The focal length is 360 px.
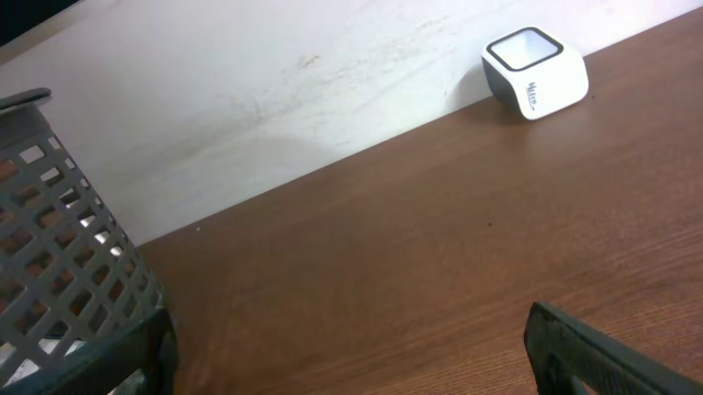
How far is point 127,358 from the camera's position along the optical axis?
79 millimetres

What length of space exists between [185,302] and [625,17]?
771 millimetres

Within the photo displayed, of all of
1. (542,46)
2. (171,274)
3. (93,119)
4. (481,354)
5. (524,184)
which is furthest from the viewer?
(93,119)

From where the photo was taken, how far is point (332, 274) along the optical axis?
15.46 inches

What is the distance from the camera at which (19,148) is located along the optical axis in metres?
0.29

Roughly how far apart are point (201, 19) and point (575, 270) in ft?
1.87

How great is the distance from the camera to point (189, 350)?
38.7cm

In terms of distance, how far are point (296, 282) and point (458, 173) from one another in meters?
0.24

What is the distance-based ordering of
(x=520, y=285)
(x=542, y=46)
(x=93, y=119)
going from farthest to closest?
(x=93, y=119)
(x=542, y=46)
(x=520, y=285)

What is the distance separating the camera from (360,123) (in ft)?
2.01

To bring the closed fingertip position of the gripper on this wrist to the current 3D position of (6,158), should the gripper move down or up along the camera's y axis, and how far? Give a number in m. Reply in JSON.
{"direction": "up", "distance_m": 0.065}

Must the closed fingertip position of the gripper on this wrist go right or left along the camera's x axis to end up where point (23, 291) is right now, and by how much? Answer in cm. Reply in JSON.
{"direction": "left", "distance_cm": 24.4}

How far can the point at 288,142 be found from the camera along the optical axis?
626 millimetres

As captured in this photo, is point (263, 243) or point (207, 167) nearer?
point (263, 243)

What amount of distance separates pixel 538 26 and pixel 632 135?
10.41 inches

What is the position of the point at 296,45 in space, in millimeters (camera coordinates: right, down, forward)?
(-88, -236, 548)

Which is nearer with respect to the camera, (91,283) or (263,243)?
(91,283)

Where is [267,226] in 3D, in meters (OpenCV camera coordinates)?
(-0.133, 0.043, 0.551)

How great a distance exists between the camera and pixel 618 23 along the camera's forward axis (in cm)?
54.8

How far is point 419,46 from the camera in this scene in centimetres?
55.3

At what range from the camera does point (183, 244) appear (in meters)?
0.63

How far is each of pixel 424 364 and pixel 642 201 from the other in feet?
0.76

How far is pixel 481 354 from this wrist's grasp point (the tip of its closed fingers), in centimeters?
19.7

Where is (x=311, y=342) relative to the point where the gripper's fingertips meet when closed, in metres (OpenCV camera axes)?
(-0.038, 0.099, 0.231)

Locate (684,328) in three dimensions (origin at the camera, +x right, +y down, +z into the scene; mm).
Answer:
(200, 78, 213)

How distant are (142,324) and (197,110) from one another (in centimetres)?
57.9

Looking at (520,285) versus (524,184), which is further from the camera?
(524,184)
